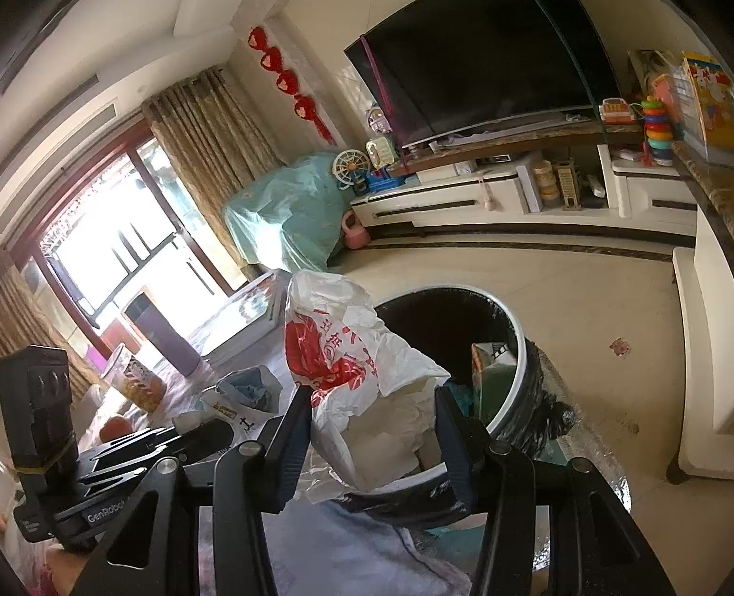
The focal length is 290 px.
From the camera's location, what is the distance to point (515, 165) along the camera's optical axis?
0.99m

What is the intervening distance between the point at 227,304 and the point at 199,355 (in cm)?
21.7

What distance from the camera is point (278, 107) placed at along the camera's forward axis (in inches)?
80.42

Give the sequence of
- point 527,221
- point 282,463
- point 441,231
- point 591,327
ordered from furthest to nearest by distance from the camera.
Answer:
point 441,231 → point 527,221 → point 591,327 → point 282,463

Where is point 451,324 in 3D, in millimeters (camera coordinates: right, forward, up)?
(80, 267, -24)

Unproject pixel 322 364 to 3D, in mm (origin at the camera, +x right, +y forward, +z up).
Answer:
(-20, 125, -29)

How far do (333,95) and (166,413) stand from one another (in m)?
2.07

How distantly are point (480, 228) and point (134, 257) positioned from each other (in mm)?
3517

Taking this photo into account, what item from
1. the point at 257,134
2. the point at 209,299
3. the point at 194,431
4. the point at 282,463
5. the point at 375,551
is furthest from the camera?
the point at 209,299

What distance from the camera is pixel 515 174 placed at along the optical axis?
0.99m

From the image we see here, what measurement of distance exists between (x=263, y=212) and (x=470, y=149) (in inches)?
55.14

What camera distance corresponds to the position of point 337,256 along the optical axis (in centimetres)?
198.8

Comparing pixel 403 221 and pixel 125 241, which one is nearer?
pixel 403 221

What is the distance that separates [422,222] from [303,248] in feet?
2.39

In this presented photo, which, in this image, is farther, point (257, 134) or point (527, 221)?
point (257, 134)

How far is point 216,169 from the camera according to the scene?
210.9 cm

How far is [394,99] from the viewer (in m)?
1.26

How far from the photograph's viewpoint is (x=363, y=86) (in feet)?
4.89

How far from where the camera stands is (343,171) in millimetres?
1756

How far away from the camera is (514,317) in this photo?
191 millimetres

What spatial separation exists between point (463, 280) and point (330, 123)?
145.4 cm

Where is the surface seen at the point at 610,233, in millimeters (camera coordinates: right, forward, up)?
(931, 818, 270)

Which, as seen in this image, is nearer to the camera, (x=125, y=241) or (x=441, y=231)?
(x=441, y=231)
